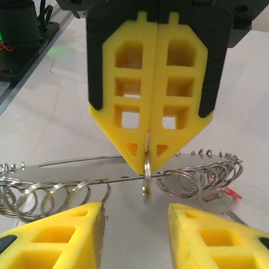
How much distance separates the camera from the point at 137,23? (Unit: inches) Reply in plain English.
The camera is separated from the point at 137,23 by 3.0 inches.
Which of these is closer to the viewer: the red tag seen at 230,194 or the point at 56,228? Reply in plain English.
For the red tag seen at 230,194 versus the point at 56,228, closer to the camera is the point at 56,228.
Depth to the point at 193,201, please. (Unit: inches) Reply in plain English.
The distance between the lens and the point at 193,201 is 7.8 inches.
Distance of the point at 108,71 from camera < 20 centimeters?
Yes.
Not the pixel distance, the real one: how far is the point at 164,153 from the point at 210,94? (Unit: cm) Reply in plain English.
The distance separating the point at 164,153 and the point at 210,94 is roughly 3.0 centimeters.
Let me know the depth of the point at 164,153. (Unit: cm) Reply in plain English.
Looking through the camera, the point at 164,153 is about 9.5 centimeters away.
